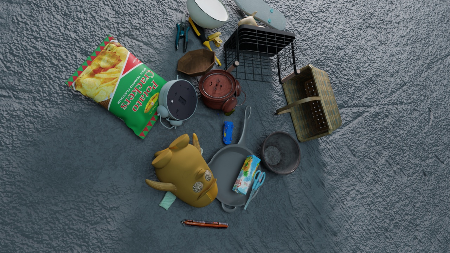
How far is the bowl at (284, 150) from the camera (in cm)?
108.5
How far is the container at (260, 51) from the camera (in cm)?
108.7
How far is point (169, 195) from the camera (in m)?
0.969
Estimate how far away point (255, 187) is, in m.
1.011
